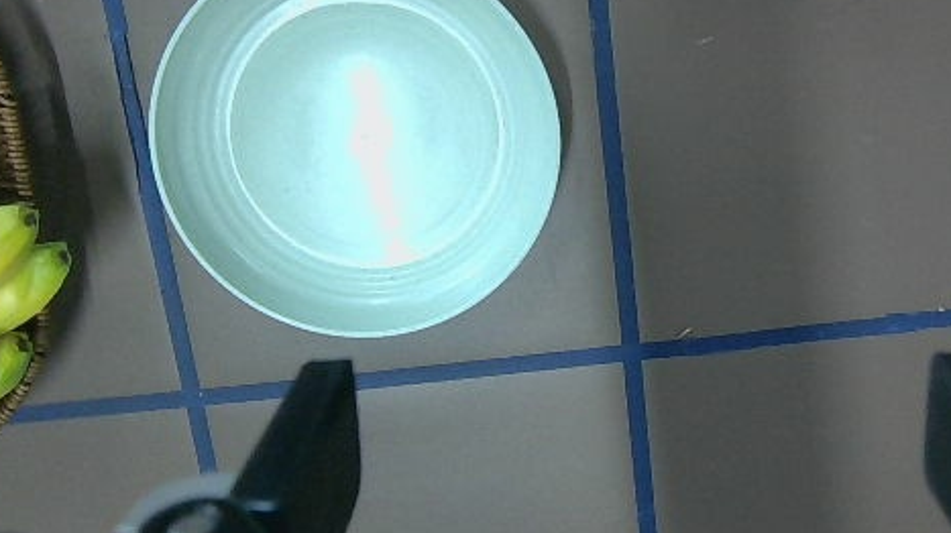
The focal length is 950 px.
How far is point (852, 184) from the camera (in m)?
0.491
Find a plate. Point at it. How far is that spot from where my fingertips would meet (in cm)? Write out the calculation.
Where the fingertips would meet: pixel (640, 376), depth ≈ 15.9 cm
Plate: pixel (355, 127), depth ≈ 47.7 cm
Forward = object depth - fingertip depth = 47.7 - 15.9 = 31.8 cm
Right of the fingertips ≈ -12.0 cm
Down from the fingertips ≈ -4.8 cm
Total distance = sqrt(forward^2 + right^2 + down^2) = sqrt(31.8^2 + (-12.0)^2 + (-4.8)^2) = 34.3 cm
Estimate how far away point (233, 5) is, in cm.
45.1
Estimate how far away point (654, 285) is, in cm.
50.3
